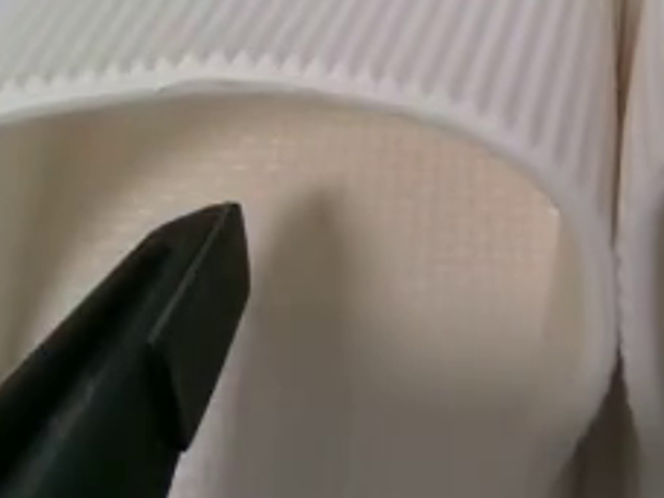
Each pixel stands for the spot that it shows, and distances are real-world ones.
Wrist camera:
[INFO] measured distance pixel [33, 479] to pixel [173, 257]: 36 mm.
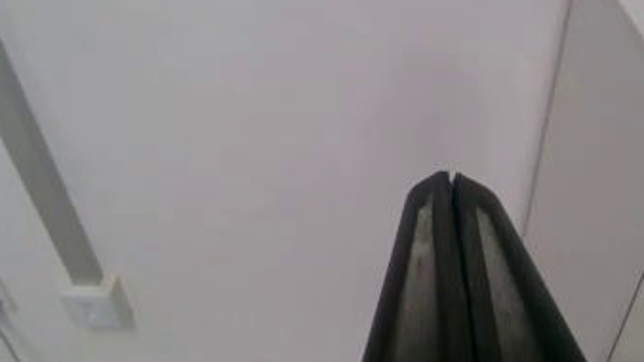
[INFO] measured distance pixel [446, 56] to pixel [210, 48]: 254 mm.
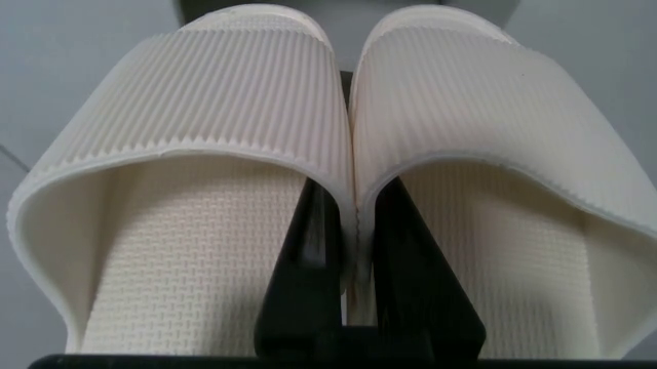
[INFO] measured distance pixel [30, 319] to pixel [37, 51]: 487 mm.
